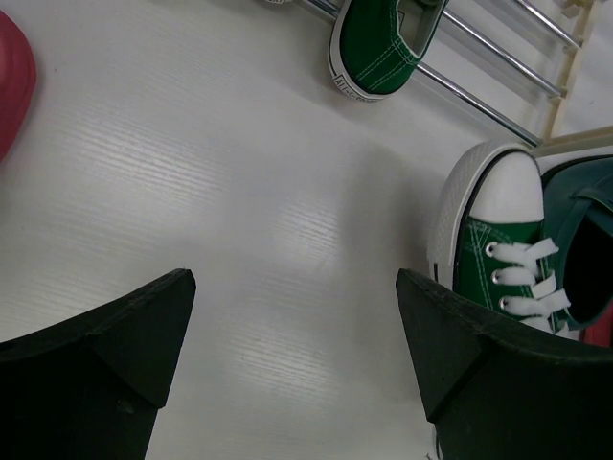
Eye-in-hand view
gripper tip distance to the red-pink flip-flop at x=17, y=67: 23 cm
